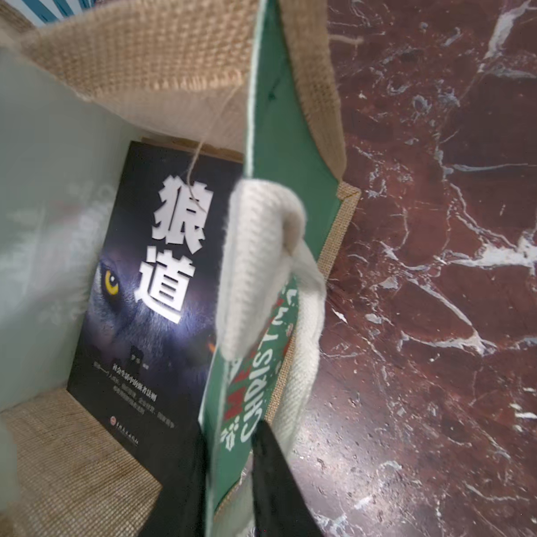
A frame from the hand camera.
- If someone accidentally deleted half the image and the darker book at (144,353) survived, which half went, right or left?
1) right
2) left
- 1
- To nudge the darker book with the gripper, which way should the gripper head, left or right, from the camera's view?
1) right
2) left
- 2
